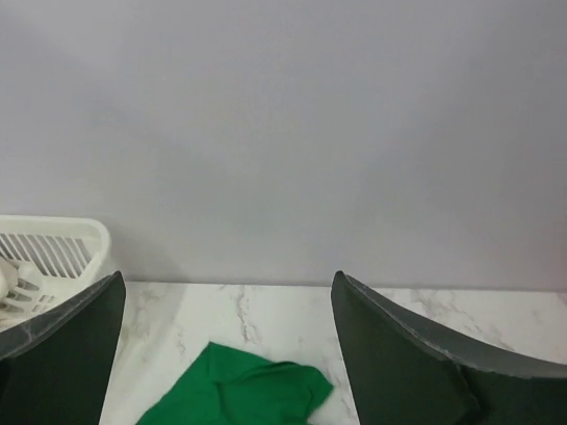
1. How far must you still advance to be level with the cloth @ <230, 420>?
6.0cm.
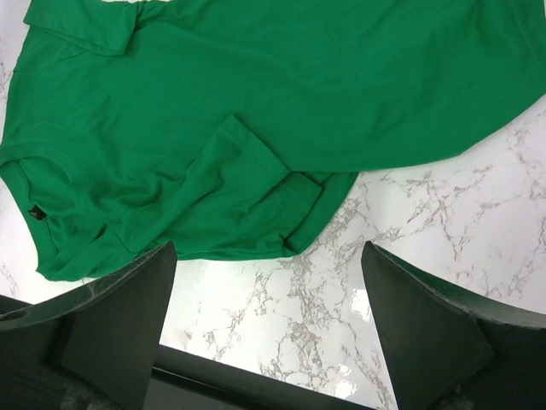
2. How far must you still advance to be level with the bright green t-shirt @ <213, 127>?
21.3cm.
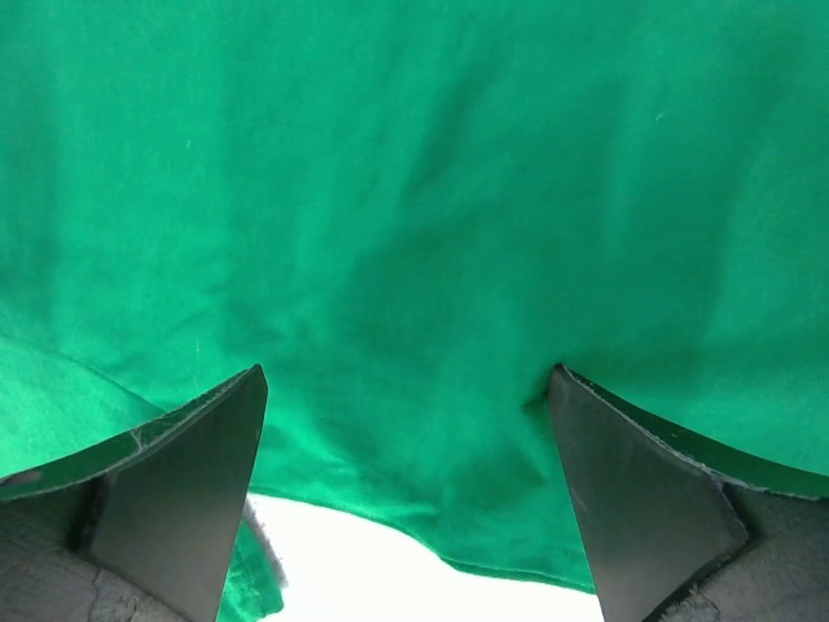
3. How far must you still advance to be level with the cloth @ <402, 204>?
3.6cm.
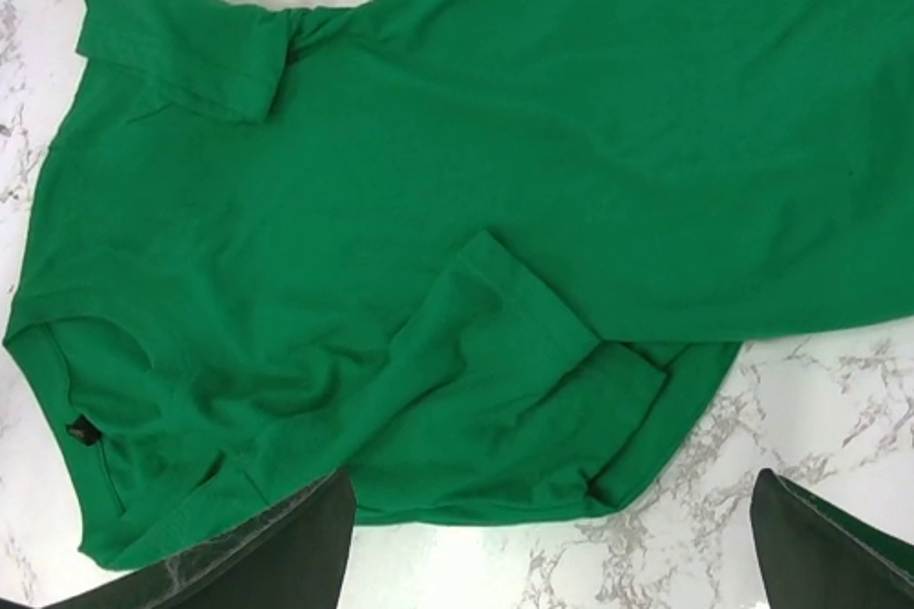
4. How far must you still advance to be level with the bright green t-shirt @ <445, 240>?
22.5cm.
